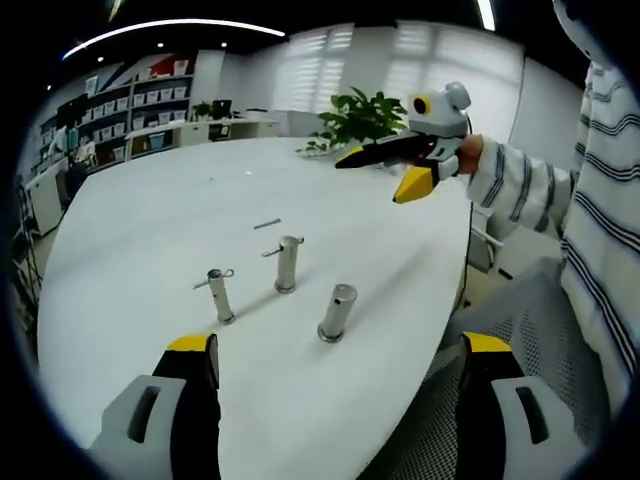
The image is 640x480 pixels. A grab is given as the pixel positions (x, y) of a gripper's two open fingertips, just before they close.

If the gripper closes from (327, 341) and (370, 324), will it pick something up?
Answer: No

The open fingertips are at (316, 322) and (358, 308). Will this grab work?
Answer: Yes

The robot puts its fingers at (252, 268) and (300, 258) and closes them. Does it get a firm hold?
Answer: Yes

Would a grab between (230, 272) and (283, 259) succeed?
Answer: No

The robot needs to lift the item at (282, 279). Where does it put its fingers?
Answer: [[260, 256], [309, 278]]

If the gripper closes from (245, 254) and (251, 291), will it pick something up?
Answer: No

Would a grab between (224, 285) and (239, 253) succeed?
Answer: No

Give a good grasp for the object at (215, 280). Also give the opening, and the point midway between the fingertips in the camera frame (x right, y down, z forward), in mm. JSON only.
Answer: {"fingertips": [[185, 310], [253, 289]], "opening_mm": 70, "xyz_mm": [-103, 50, 166]}

